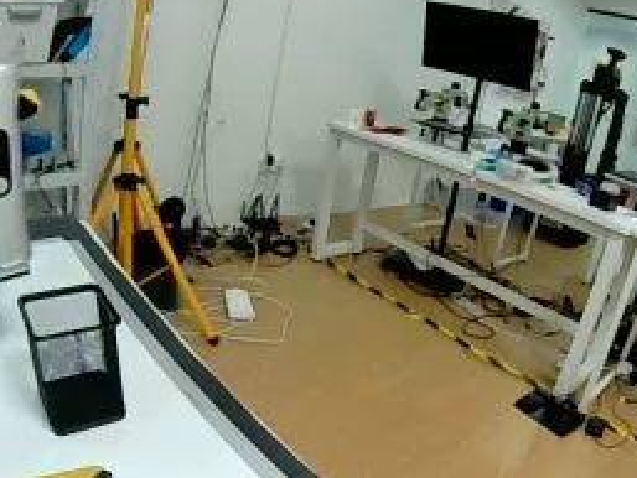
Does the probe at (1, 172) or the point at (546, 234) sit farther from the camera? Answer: The point at (546, 234).
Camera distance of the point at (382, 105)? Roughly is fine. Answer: About 353 cm.
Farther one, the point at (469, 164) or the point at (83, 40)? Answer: The point at (469, 164).
